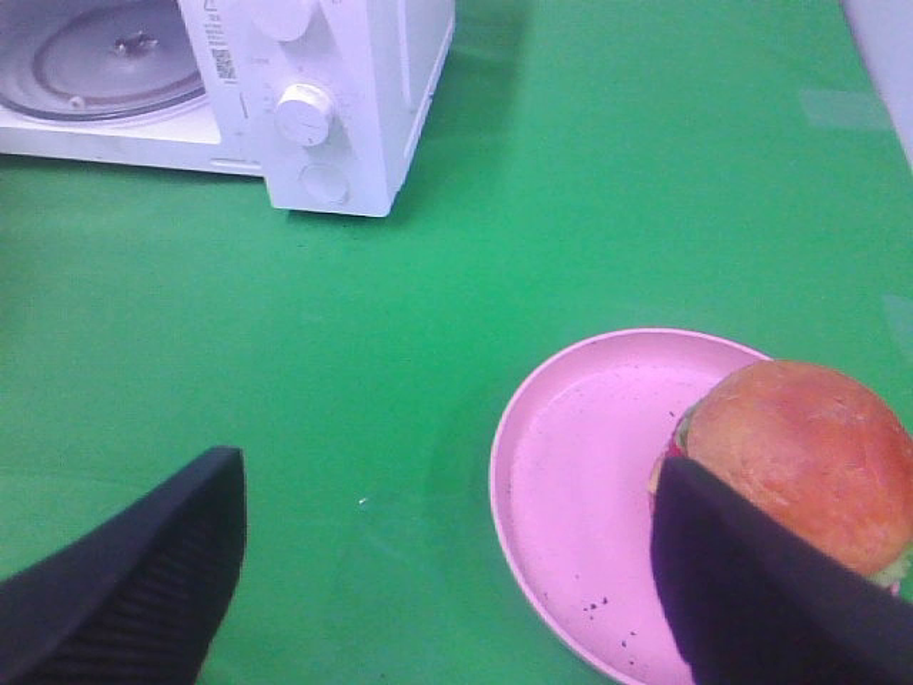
Is the tool tip closer to the pink plate at pixel <585, 487> or the burger at pixel <806, 463>? -> the burger
Distance from the jaw tips to the white microwave at pixel <344, 100> along the approach axis? Give it in mm. -> ~376 millimeters
Given the wrist camera frame, should the end effector be moved up or down to point directly at the white microwave at pixel <344, 100>? -> up
You're trying to reach the white microwave at pixel <344, 100>. Move left or right? -> left
